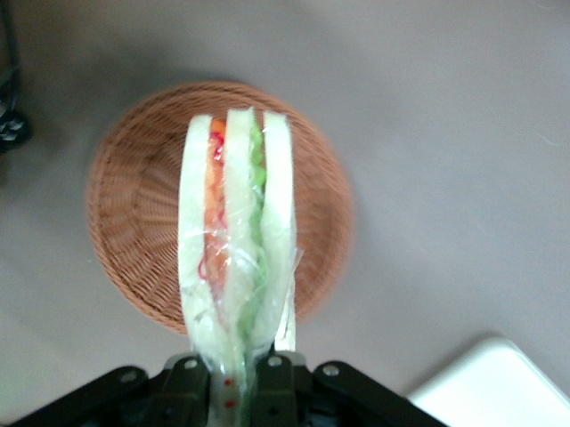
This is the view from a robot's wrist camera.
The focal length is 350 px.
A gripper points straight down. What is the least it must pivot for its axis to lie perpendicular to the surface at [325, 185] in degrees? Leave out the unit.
61
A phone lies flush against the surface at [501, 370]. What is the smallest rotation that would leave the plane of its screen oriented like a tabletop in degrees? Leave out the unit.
1
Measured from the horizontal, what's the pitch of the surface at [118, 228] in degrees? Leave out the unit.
56
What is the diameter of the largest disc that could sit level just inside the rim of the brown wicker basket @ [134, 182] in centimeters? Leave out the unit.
26.8
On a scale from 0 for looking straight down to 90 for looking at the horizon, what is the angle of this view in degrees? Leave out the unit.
15
